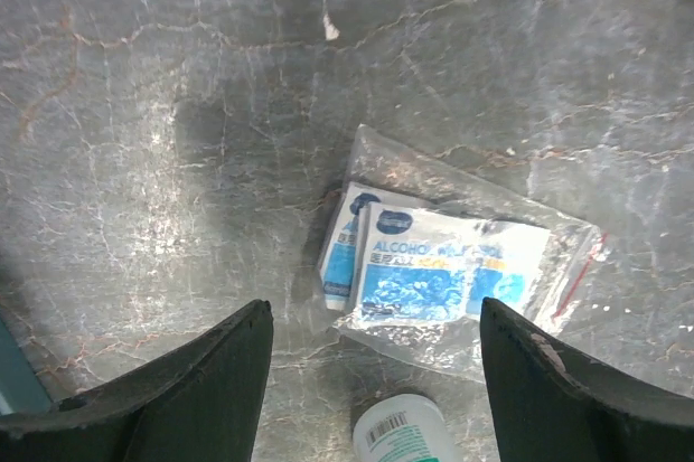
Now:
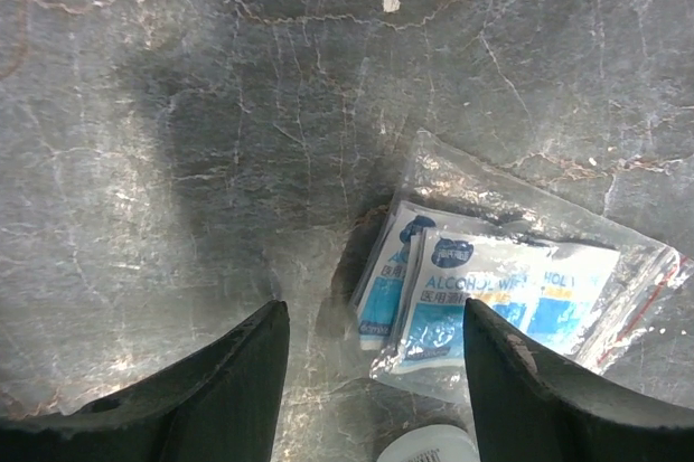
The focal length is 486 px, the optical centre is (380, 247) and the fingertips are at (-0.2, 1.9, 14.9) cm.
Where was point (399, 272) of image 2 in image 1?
[352, 240]
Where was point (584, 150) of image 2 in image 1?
[502, 142]
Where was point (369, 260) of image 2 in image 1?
[328, 230]
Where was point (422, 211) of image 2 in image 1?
[368, 190]
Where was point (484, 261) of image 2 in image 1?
[422, 230]
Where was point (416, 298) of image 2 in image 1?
[367, 259]
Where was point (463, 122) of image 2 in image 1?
[398, 120]
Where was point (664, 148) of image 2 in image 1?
[571, 140]
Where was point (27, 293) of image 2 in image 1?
[64, 259]
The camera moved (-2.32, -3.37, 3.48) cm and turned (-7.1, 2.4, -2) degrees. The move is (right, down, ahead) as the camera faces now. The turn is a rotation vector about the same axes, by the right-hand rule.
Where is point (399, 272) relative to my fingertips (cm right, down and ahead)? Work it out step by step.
Same point in image 1: (352, 240)
Lens distortion: small
Without the rotation = (352, 240) rotated by (7.1, -2.4, 2) degrees = (332, 178)
Parallax in y = 178 - 272 = -94 px
Pixels from centre = 178 - 247 = -69 px
Depth = (focal length * move down - pixels from centre * move ahead) / parallax = (486 * (-3.37) - (-69) * 3.48) / (-94) = (-1637.82 - (-240.12)) / (-94) = -1397.7 / (-94) = 14.9 cm
Right of the camera = (x - centre x) * depth / focal length = (399 - 380) * 14.9 / 486 = 0.6 cm
Down from the camera = (y - centre y) * depth / focal length = (272 - 247) * 14.9 / 486 = 0.8 cm
From the fingertips = (right, down, depth) - fingertips = (0.6, 0.8, 14.9) - (-0.2, 1.9, 14.9) = (0.8, -1.1, 0.0) cm
If I closed now, would that point be between the fingertips? maybe
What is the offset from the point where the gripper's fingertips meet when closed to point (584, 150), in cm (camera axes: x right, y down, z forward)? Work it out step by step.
Same point in image 1: (502, 142)
Lens distortion: small
Without the rotation = (502, 142) rotated by (7.1, -2.4, 2) degrees = (489, 82)
Parallax in x = 489 - 584 = -95 px
Pixels from centre = 489 - 380 = 109 px
Depth = (focal length * move right - pixels from centre * move ahead) / parallax = (486 * (-2.32) - 109 * 3.48) / (-95) = (-1127.52 - 379.32) / (-95) = -1506.84 / (-95) = 15.9 cm
Right of the camera = (x - centre x) * depth / focal length = (584 - 380) * 15.9 / 486 = 6.7 cm
Down from the camera = (y - centre y) * depth / focal length = (150 - 247) * 15.9 / 486 = -3.2 cm
From the fingertips = (right, down, depth) - fingertips = (6.7, -3.2, 15.9) - (-0.2, 1.9, 14.9) = (6.9, -5.1, 1.0) cm
If I closed now, would that point be between the fingertips? no
